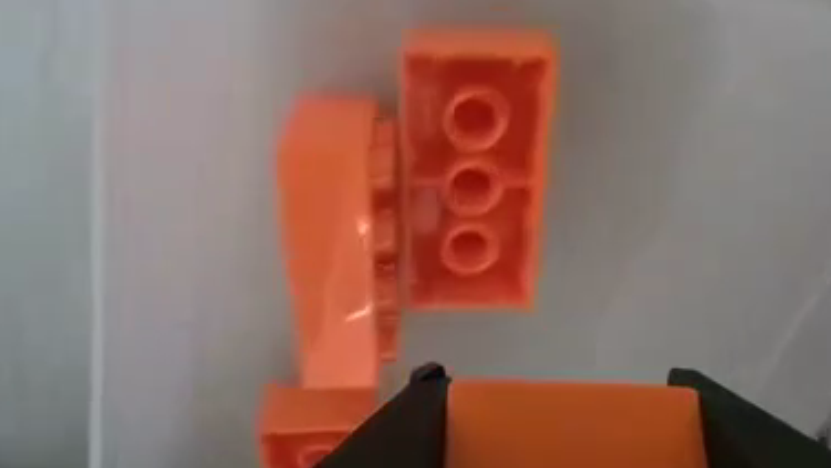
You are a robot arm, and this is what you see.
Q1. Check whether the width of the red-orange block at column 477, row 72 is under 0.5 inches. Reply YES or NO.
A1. NO

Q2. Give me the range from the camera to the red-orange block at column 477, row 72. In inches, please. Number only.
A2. 5

